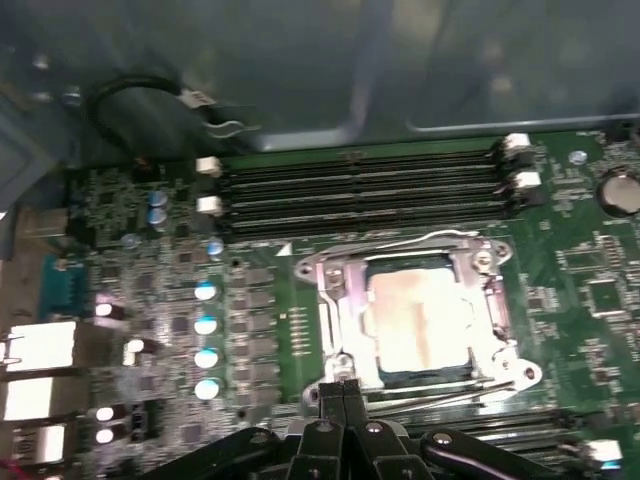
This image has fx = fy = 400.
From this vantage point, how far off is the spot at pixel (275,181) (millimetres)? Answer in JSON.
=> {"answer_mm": 197}
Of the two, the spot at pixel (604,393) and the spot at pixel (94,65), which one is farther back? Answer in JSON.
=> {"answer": "spot at pixel (604,393)"}
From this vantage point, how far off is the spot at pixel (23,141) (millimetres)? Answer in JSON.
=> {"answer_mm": 133}
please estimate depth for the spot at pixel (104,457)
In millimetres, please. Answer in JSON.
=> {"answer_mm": 161}
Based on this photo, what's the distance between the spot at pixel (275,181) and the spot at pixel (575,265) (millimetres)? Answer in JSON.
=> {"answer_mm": 150}
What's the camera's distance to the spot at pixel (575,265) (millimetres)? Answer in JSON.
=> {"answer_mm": 188}
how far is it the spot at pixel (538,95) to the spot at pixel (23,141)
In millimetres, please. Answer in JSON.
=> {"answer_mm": 210}
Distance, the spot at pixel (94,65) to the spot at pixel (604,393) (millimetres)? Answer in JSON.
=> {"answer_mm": 244}
